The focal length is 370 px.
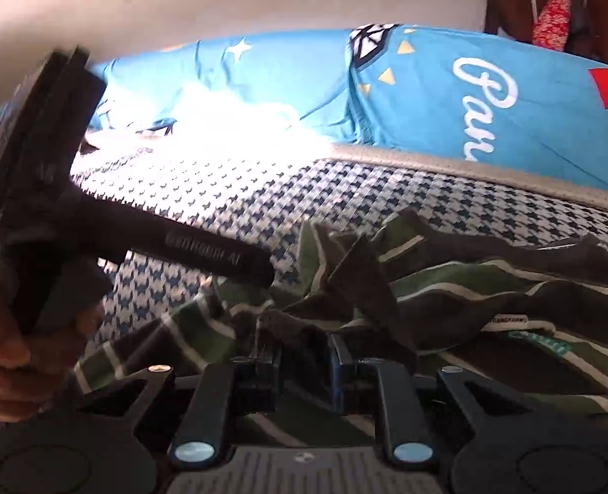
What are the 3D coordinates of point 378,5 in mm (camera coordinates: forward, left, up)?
(1103, -265, 858)

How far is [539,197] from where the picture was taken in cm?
36.3

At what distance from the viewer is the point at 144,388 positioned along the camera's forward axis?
0.255 feet

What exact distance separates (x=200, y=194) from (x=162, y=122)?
25.9 cm

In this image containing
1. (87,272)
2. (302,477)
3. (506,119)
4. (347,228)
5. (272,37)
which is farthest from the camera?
(272,37)

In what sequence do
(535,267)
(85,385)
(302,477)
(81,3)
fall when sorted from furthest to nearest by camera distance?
(81,3), (535,267), (85,385), (302,477)

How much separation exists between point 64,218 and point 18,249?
3.6 centimetres

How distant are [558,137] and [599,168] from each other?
68mm

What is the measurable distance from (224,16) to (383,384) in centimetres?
114.0

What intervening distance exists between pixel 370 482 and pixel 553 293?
0.250 m

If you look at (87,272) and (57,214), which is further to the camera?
(87,272)

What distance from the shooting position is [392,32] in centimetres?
42.7

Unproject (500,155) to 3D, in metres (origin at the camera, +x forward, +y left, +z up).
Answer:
(0.405, -0.242, 0.114)

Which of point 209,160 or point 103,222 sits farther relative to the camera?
point 209,160

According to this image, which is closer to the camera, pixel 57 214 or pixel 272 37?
pixel 57 214

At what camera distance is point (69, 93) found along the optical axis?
0.107 m

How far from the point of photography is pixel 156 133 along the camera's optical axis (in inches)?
23.57

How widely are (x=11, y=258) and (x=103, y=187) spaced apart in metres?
0.422

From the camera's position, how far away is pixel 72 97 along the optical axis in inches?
4.29

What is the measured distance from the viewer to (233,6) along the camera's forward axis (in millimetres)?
926

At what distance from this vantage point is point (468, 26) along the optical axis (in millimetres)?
1264

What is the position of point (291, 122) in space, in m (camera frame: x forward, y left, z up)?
(0.509, 0.018, 0.177)

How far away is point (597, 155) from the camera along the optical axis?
343 mm
